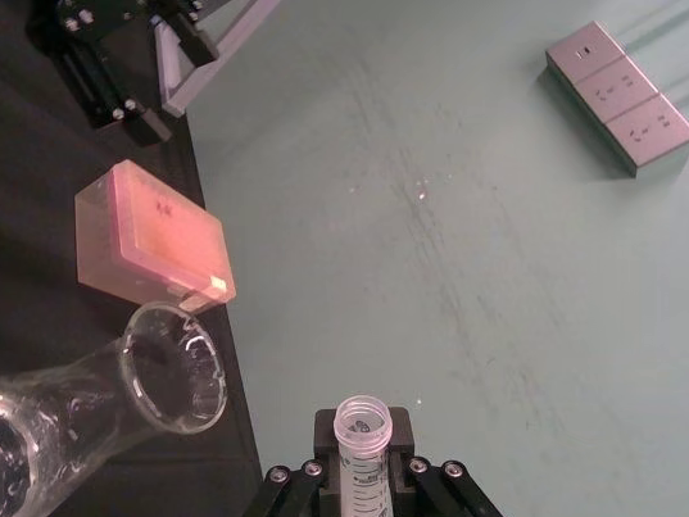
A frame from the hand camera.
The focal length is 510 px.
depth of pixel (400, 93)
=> It's about 36.6 in away.
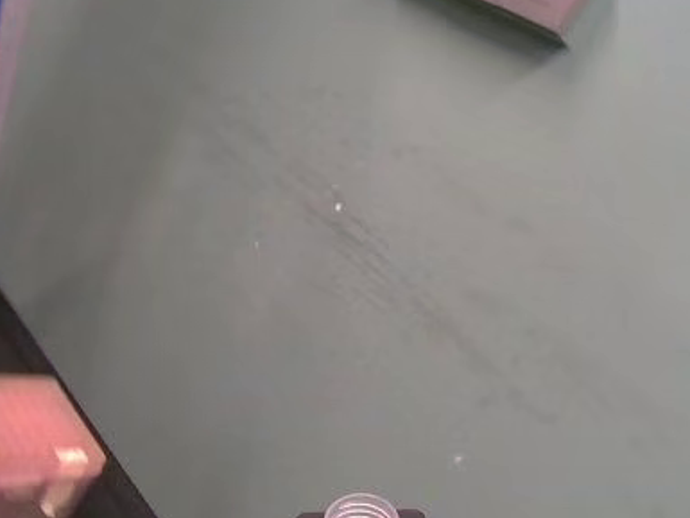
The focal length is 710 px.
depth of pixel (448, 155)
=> It's about 31.8 in away.
